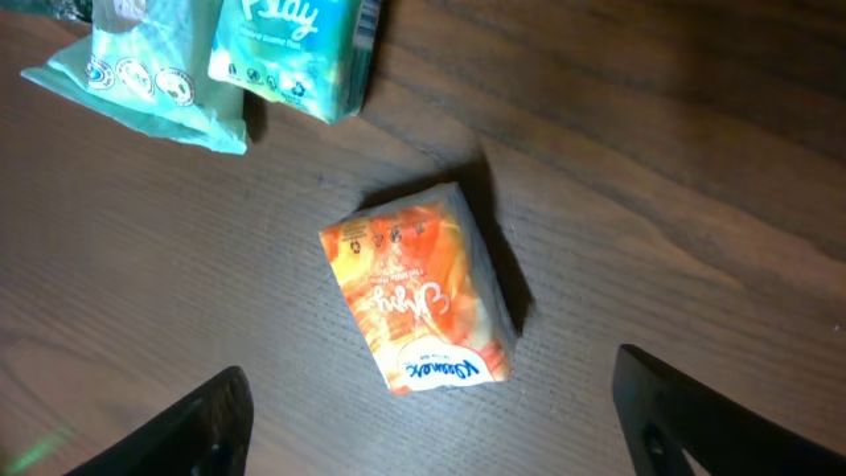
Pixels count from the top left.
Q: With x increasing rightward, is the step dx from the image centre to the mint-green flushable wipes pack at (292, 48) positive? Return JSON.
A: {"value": "no"}
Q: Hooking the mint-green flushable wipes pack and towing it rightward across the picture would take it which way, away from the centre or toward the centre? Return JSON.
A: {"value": "toward the centre"}
